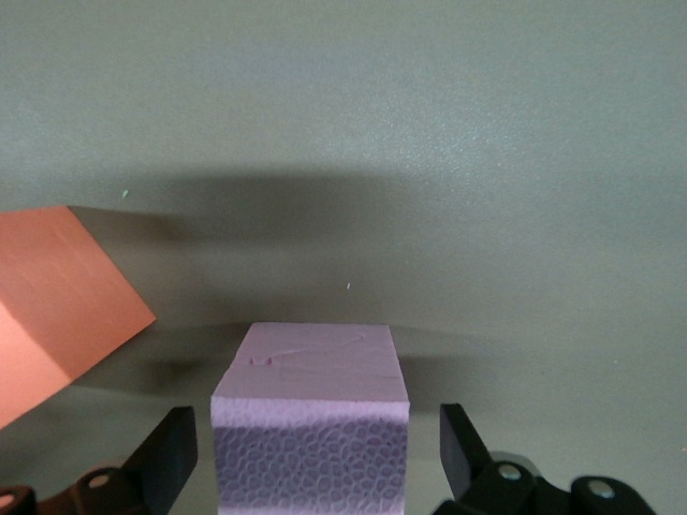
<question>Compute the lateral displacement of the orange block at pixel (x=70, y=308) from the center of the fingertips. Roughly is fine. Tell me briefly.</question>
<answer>0.09 m left to line up with the orange block at pixel (x=70, y=308).</answer>
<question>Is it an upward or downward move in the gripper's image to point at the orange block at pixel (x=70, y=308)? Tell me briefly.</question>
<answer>Shift up.</answer>
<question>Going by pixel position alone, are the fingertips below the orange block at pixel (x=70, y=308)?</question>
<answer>Yes.</answer>
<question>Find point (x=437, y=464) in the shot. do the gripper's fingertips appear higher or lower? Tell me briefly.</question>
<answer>The gripper's fingertips are higher in the shot.</answer>
